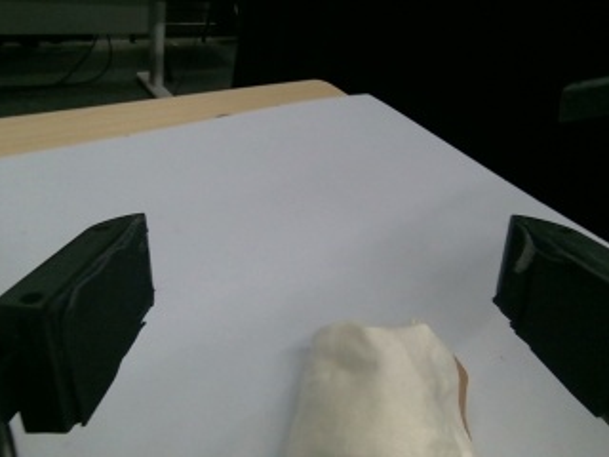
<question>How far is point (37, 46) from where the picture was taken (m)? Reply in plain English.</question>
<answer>Point (37, 46) appears at a camera distance of 1.819 meters.</answer>
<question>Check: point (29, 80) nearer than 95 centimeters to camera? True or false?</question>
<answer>False</answer>
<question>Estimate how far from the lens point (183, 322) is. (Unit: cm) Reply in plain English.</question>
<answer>The z-distance from the camera to point (183, 322) is 27.2 centimeters.</answer>
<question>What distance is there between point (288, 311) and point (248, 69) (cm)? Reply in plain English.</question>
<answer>Taking depth into account, point (288, 311) and point (248, 69) are 133.6 centimeters apart.</answer>
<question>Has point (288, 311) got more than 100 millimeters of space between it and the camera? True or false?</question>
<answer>True</answer>
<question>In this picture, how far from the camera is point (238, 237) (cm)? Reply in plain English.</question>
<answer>From the lens, point (238, 237) is about 34.4 centimeters away.</answer>
